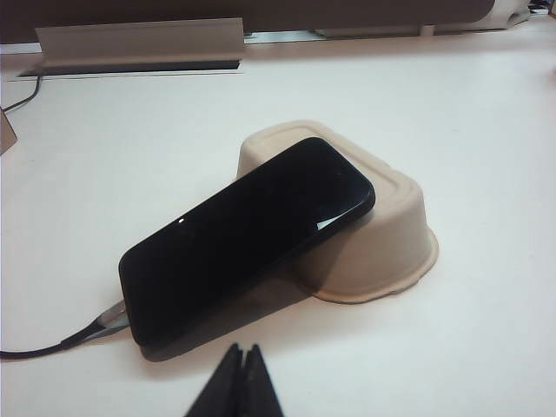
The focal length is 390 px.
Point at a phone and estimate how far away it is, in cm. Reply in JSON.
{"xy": [189, 269], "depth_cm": 23.7}
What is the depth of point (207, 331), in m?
0.241
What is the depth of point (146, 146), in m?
0.438
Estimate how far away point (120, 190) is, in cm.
37.0
